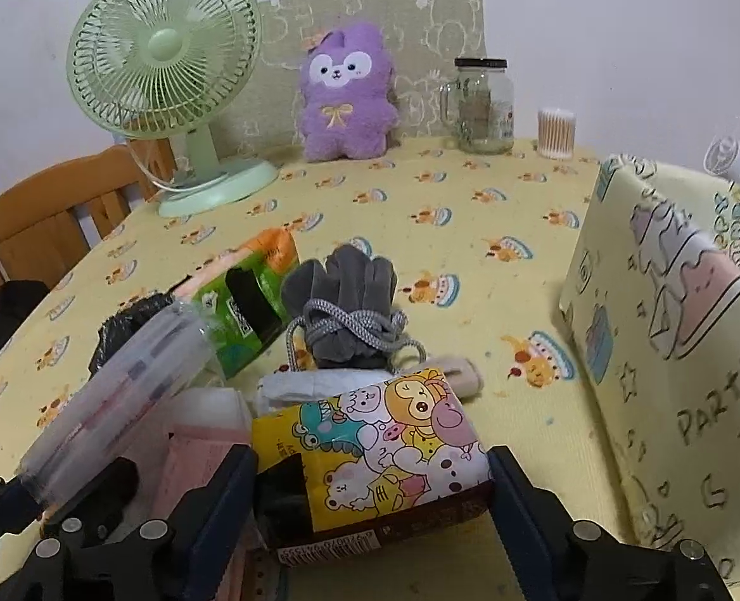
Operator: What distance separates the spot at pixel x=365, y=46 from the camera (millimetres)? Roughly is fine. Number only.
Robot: 481
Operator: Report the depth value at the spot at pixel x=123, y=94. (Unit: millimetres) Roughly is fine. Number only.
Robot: 306
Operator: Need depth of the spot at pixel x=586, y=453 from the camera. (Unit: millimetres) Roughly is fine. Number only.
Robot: 136
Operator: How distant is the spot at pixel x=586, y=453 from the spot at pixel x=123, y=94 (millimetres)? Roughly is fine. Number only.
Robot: 478
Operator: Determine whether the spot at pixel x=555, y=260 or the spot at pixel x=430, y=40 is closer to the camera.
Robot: spot at pixel x=555, y=260
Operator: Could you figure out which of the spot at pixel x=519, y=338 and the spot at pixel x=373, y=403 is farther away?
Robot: spot at pixel x=519, y=338
